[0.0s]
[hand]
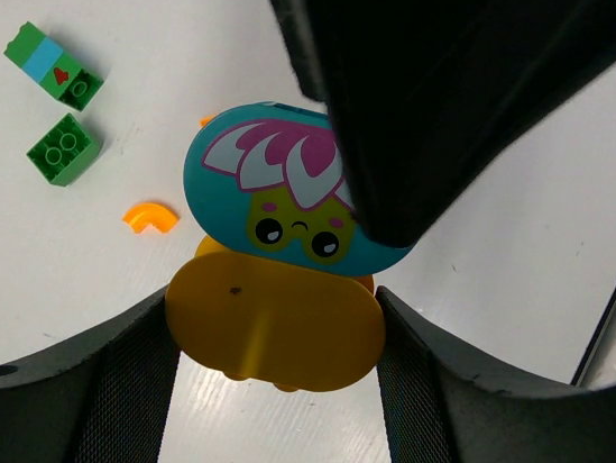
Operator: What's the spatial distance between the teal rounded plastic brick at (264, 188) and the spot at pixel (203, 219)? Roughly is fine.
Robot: around 0.02 meters
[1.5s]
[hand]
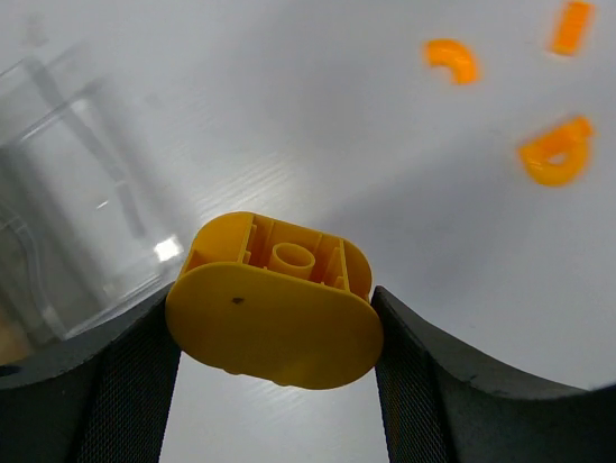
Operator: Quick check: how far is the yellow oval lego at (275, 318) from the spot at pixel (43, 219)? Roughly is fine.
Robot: around 0.29 meters
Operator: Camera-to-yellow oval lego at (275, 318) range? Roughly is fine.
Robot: around 0.12 meters
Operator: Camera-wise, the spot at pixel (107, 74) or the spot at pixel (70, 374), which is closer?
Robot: the spot at pixel (70, 374)
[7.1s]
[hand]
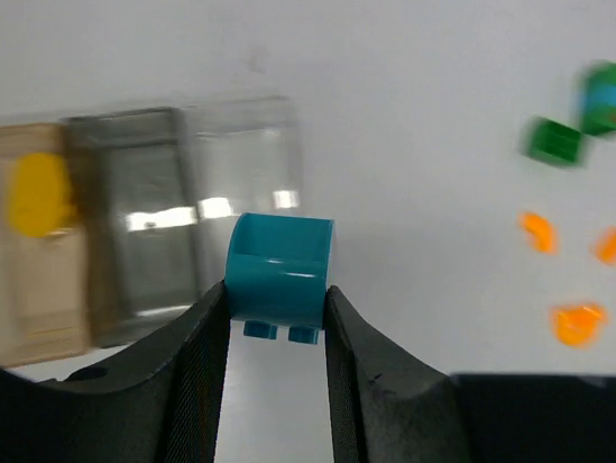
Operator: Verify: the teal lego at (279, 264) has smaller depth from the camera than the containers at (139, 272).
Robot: yes
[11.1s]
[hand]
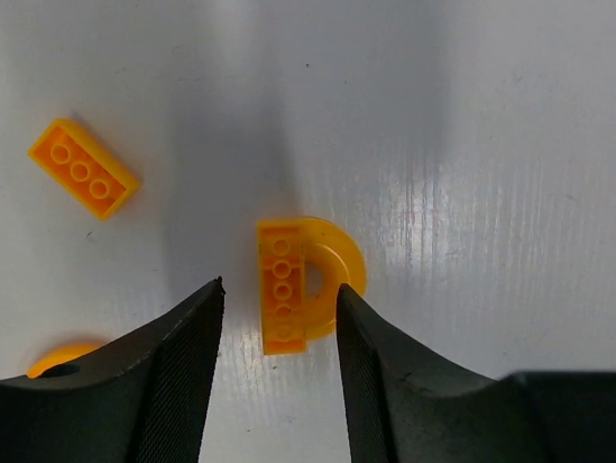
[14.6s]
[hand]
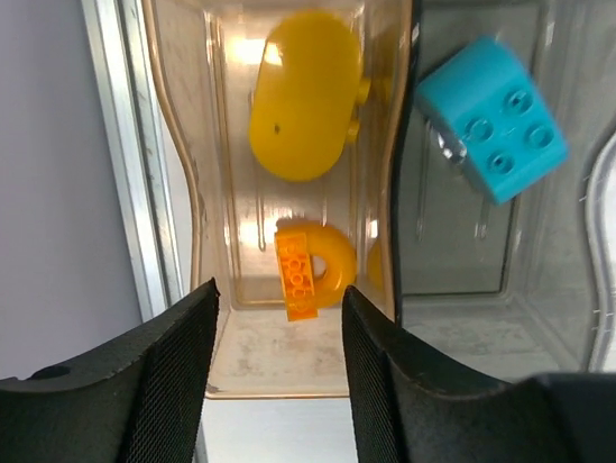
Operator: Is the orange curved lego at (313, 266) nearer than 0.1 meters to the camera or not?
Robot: no
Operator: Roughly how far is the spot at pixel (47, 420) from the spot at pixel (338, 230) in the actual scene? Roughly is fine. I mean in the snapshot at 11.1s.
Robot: around 0.12 meters
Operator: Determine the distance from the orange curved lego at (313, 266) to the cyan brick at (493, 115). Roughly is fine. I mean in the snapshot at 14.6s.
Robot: around 0.11 meters
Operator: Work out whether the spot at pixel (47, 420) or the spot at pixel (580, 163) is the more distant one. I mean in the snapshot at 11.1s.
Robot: the spot at pixel (580, 163)
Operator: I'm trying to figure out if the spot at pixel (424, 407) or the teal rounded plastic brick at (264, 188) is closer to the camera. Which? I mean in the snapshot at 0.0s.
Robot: the spot at pixel (424, 407)
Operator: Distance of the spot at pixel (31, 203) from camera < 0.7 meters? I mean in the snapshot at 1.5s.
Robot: yes
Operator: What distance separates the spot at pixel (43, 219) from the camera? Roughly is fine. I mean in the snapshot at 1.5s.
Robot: around 0.33 meters
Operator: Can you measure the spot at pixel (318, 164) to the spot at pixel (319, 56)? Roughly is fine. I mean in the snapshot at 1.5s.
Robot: around 0.08 meters
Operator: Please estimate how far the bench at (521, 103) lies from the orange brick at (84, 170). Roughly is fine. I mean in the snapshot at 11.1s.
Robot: around 0.15 meters
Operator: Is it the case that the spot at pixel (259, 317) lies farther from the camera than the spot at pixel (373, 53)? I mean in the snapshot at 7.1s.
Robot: no
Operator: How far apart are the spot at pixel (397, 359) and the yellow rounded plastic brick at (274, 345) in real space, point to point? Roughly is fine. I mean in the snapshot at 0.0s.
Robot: around 0.04 meters
